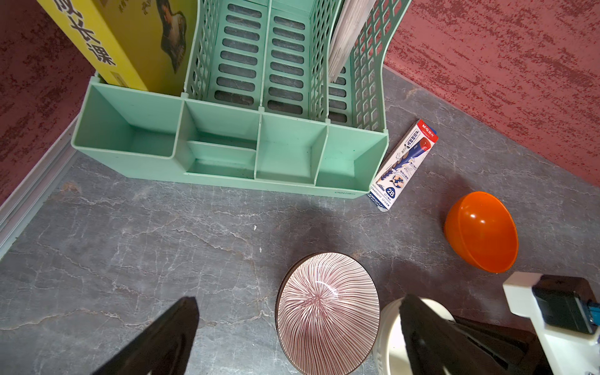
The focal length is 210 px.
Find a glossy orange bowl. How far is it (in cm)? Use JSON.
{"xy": [480, 232], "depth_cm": 35.4}
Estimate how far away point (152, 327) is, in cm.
7.4
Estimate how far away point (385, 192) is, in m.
0.337
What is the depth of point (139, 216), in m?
0.262
